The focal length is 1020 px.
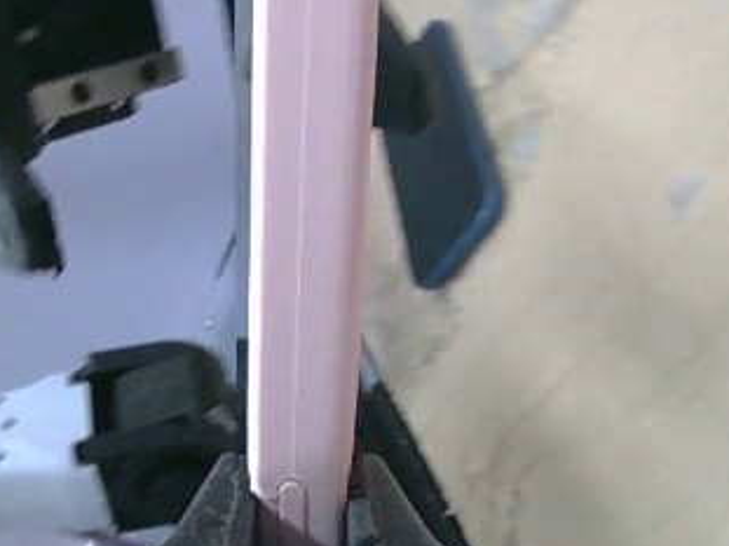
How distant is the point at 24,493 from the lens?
447 mm

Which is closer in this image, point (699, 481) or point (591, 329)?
point (699, 481)

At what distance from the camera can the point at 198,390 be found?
1.554 feet

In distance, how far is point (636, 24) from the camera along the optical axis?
42.6 centimetres

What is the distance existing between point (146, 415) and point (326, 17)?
381mm

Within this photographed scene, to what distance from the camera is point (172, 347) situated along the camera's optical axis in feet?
1.612

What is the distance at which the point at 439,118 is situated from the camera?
0.538m

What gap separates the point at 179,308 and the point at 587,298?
465 mm

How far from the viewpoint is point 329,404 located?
0.116 meters

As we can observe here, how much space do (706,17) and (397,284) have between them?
225 mm

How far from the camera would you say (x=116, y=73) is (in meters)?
0.260

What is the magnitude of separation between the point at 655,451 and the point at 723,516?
3.9 centimetres

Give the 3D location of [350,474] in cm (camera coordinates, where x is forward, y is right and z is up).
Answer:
(12.1, -0.2, -2.4)

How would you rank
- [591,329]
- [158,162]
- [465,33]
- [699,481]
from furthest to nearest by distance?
[158,162] > [465,33] > [591,329] > [699,481]

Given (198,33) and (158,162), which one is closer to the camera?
(198,33)

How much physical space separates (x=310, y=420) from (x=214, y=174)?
65.7 cm

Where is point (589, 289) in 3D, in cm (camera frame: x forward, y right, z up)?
(41.8, 9.0, -0.8)

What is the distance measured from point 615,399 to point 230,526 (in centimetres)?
30.3

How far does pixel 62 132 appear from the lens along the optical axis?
259 mm

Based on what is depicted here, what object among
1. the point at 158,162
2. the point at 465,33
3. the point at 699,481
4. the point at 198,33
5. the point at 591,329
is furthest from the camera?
the point at 158,162

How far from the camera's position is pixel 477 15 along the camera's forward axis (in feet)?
1.776

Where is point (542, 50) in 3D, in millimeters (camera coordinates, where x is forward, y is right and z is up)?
(482, 81, 101)
